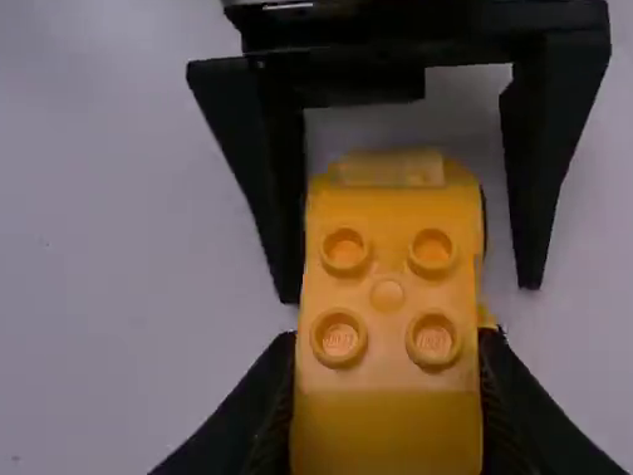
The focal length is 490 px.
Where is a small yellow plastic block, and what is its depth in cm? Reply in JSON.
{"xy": [386, 396], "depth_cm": 8.3}
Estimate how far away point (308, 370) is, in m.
0.08
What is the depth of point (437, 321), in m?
0.09
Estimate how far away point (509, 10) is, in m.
0.14
